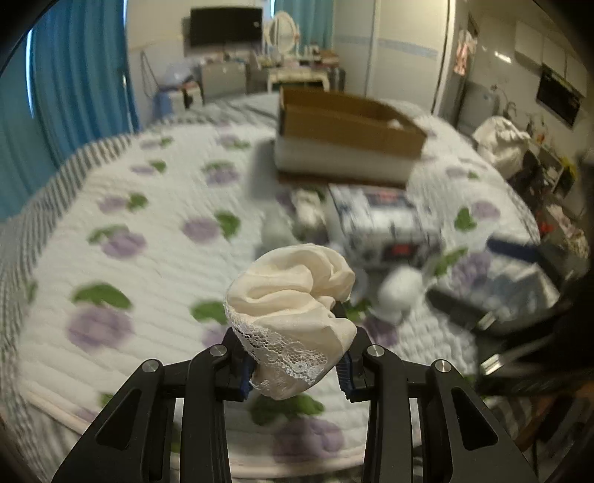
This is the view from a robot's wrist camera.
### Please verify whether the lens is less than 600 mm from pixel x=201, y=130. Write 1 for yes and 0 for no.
1

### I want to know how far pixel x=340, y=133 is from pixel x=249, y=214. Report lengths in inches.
6.1 in

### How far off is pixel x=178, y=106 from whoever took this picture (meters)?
1.310 m

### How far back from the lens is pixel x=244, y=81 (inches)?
62.1 in

